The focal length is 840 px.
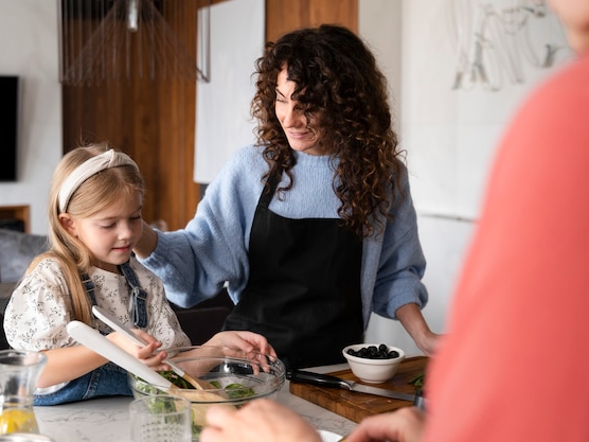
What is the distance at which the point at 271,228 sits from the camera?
6.39 feet

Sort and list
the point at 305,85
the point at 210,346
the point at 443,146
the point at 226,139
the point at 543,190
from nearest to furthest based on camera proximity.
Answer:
1. the point at 543,190
2. the point at 210,346
3. the point at 305,85
4. the point at 443,146
5. the point at 226,139

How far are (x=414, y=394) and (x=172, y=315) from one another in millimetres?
584

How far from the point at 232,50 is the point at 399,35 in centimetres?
206

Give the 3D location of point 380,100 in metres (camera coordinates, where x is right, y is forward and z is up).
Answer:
(0.21, 2.04, 0.29)

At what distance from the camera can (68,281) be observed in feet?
5.31

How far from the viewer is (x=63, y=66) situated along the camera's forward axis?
6.78 meters

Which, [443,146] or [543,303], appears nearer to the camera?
[543,303]

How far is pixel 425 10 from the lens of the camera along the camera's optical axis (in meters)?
4.04

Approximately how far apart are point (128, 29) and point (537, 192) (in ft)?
15.9

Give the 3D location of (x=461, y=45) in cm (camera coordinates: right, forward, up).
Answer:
(75, 380, 79)

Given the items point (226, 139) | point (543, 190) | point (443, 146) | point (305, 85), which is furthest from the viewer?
point (226, 139)

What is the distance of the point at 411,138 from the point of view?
13.6 ft

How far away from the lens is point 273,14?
215 inches

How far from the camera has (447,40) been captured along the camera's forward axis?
3889 millimetres

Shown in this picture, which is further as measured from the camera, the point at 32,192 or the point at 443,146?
the point at 32,192

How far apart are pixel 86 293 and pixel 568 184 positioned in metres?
1.34

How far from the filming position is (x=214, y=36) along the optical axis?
20.7 feet

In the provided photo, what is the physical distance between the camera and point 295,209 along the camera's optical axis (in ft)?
6.44

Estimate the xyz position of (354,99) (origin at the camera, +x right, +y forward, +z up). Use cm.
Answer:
(14, 193, 28)

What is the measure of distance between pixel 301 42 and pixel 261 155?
279 mm

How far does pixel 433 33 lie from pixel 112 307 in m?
2.71

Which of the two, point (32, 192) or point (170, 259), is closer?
point (170, 259)
